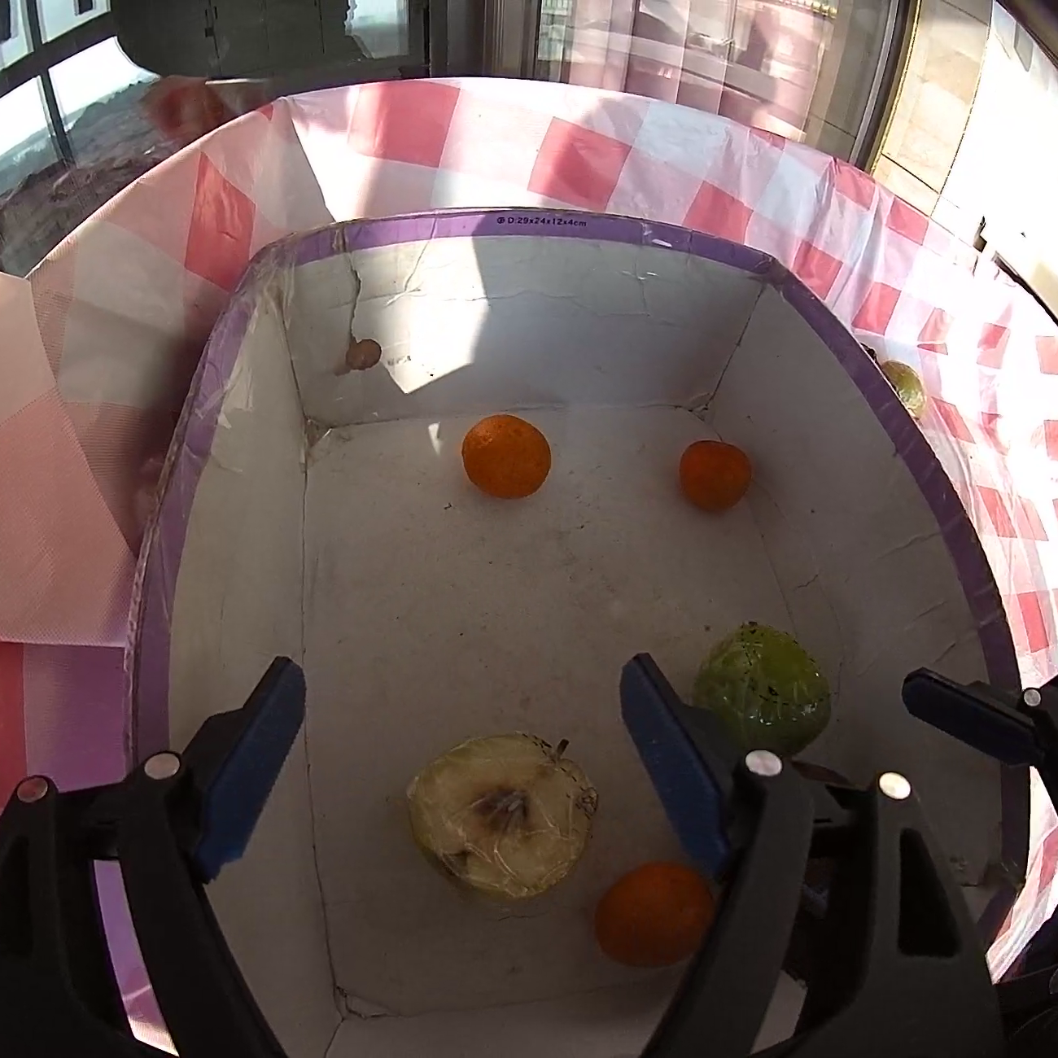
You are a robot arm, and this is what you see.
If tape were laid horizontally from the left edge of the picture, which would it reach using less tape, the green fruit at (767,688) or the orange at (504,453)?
the orange
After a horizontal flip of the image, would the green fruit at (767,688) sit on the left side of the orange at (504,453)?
yes
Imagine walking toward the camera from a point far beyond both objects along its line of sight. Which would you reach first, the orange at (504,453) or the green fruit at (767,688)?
the orange
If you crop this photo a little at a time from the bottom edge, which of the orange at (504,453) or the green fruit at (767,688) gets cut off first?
the green fruit
